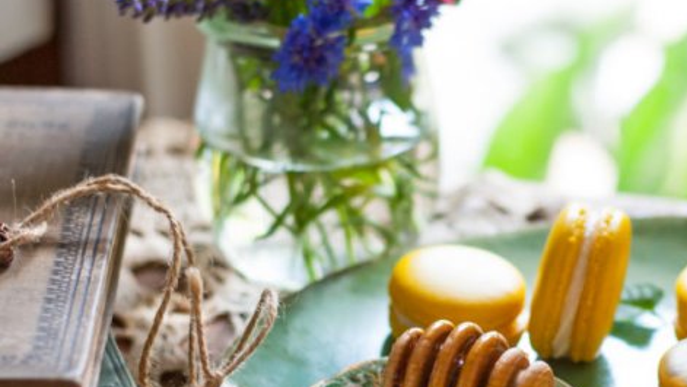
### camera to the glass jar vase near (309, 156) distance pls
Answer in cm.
71.9 centimeters

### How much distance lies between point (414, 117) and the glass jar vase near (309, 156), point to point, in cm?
4.5 centimeters

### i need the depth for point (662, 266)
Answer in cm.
74.4 centimeters

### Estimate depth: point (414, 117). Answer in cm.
73.8 centimeters

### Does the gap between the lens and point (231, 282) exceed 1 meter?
no

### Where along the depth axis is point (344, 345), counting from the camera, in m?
0.688 meters

